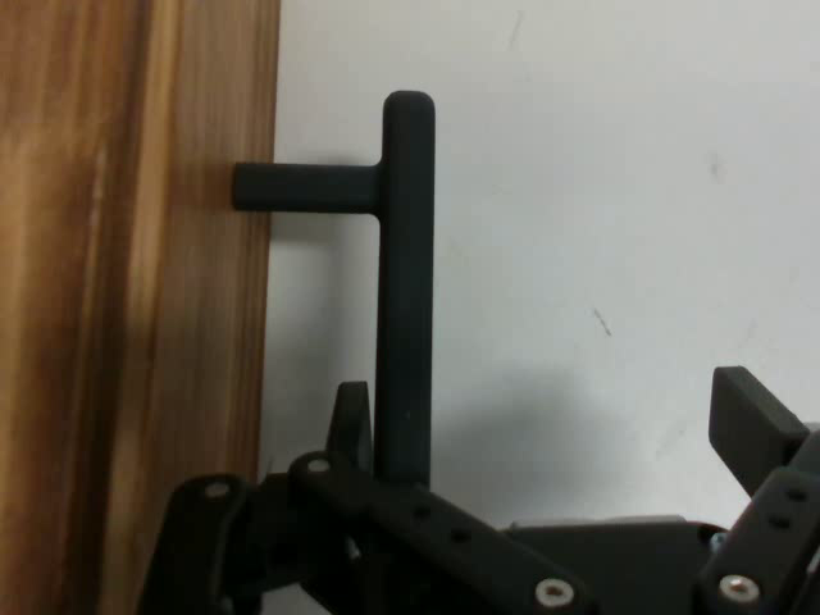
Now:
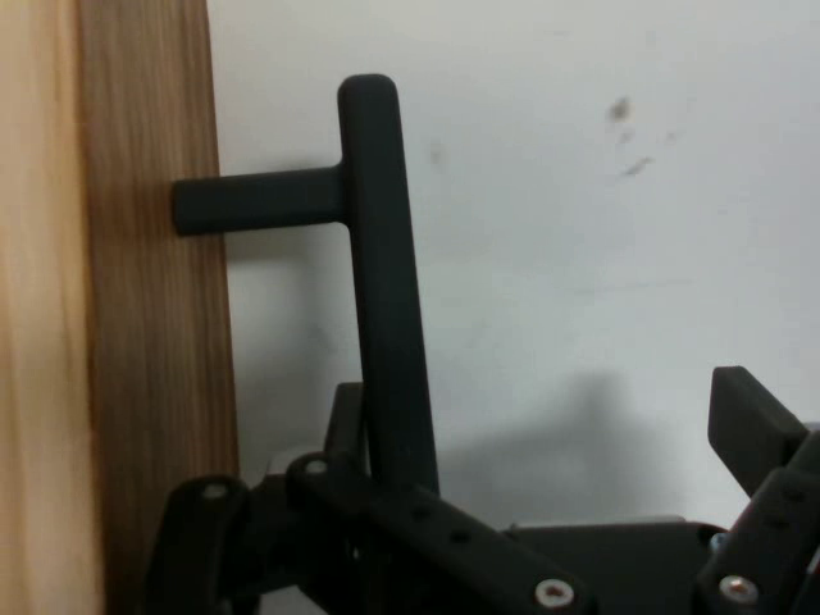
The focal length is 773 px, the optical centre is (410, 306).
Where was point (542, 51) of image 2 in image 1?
out of view
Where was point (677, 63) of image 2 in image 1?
out of view
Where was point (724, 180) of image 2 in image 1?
out of view
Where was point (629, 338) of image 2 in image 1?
out of view
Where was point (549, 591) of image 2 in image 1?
on the gripper
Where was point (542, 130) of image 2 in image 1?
out of view
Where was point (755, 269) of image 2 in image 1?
out of view
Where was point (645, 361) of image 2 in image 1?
out of view
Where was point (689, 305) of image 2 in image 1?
out of view
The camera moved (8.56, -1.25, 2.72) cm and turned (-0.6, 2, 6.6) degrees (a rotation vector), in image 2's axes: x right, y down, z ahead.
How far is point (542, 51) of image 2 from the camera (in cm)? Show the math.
In image 1: out of view, so can't triangulate
Depth by eye ≈ 24.5 cm
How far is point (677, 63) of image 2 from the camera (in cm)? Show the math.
In image 1: out of view, so can't triangulate
Depth by eye ≈ 24.4 cm
